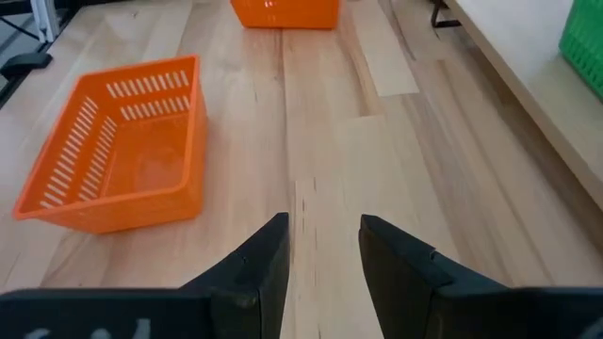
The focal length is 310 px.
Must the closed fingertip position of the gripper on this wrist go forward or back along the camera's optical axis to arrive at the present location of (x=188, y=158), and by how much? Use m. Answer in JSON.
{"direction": "forward", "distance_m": 0.093}

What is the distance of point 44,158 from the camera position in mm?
216

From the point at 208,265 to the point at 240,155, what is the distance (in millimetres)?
100

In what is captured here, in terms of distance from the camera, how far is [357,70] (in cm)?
33.4

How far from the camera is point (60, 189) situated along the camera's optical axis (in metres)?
0.22

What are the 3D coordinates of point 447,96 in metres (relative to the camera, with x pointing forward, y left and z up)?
(0.297, -0.144, 0.073)

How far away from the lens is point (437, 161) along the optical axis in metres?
0.25

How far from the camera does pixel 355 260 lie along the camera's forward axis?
0.21m

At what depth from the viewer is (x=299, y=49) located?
368 mm

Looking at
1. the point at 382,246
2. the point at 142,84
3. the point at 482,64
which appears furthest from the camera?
the point at 482,64

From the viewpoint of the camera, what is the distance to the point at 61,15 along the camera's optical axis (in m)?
0.48

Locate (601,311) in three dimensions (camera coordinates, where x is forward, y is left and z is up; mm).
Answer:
(35, -35, -16)

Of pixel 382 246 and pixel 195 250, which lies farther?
pixel 195 250

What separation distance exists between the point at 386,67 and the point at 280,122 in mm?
138

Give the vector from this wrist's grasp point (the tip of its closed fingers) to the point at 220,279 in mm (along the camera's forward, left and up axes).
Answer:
(-48, 27, -3)

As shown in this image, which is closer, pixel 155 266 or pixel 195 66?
pixel 155 266

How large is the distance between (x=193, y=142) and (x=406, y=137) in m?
0.18

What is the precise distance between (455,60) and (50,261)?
41.8 centimetres

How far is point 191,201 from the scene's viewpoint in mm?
210

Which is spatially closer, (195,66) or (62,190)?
(62,190)

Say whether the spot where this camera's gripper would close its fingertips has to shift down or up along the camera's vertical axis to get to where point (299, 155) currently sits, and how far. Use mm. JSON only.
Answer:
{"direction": "up", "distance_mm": 32}

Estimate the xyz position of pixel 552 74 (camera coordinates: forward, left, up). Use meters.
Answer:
(0.235, -0.197, 0.075)

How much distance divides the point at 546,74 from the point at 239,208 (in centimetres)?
26.3

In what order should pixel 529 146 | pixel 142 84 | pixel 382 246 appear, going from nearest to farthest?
1. pixel 382 246
2. pixel 529 146
3. pixel 142 84

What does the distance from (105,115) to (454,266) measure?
0.32 metres

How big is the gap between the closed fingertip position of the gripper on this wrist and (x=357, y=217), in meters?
0.12

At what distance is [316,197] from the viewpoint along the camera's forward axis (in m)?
0.24
